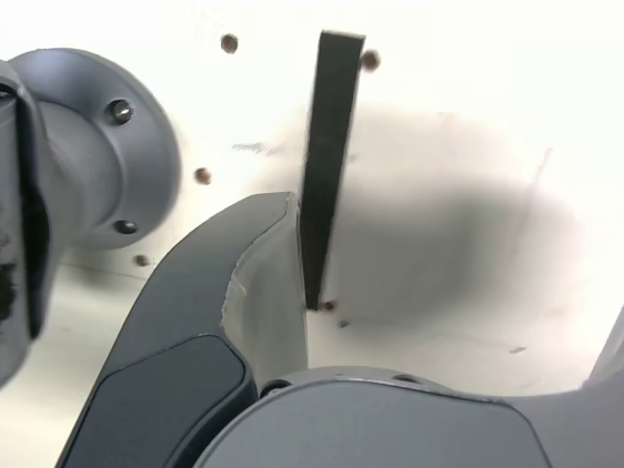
1. Does point x=439, y=150 lie farther from the camera than point x=60, y=222? Reply YES or NO.
YES
2. Point x=510, y=209 and point x=366, y=9: distance? Roughly is fine. Spell it out.
one hundred sixteen millimetres
3. What's the range from the camera to point x=557, y=390? Roughly is fine. Spell it out.
two hundred sixty-four millimetres
4. How far into the scene is point x=366, y=9, counting from the camera? Roughly is fine. Spell it out.
one hundred eighty-five millimetres
5. Please report the distance between the lens and point x=163, y=142. Roughly is fine. Spell it out.
two hundred eleven millimetres
6. Compute the depth of point x=205, y=114 in camera coordinates. Roughly is fine. Spell it out.
two hundred eleven millimetres
7. Point x=510, y=209 is how far from the camera? Roughly is fine. Spell it out.
two hundred seventeen millimetres
8. Distance of point x=205, y=114 relative to point x=163, y=142? Roughly is fine. Spell it out.
twenty-five millimetres
